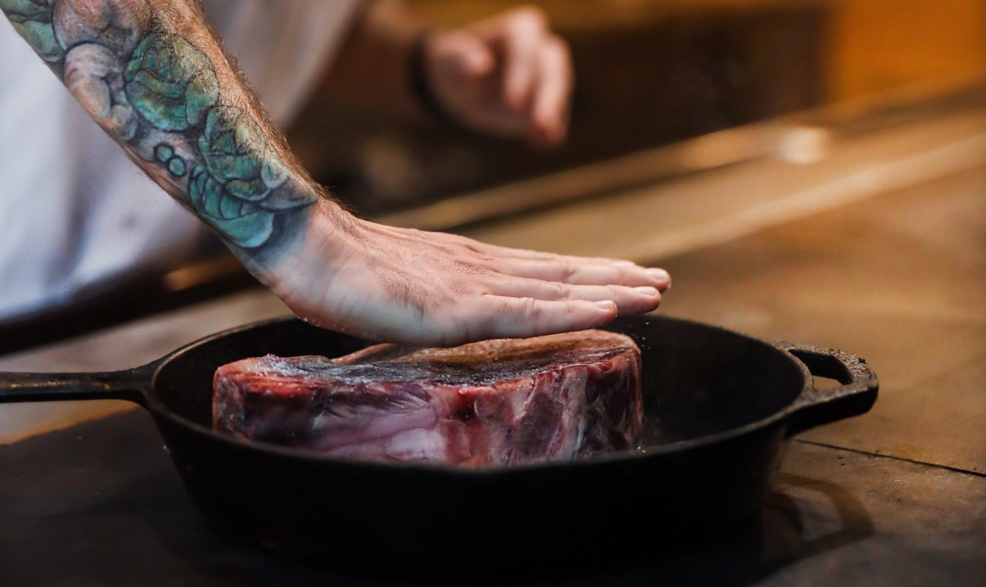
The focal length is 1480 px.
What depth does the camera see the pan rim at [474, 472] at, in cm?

It's roughly 66.8 cm from the lens.

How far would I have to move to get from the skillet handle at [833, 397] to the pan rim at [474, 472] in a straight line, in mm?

Estimated: 199 mm.

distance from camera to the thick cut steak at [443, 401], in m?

Close to 0.773 m.

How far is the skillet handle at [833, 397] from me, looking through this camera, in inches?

Around 29.4 in.

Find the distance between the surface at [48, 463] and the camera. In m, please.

It's 0.875 m away.

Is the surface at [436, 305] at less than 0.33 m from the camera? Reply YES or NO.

NO.

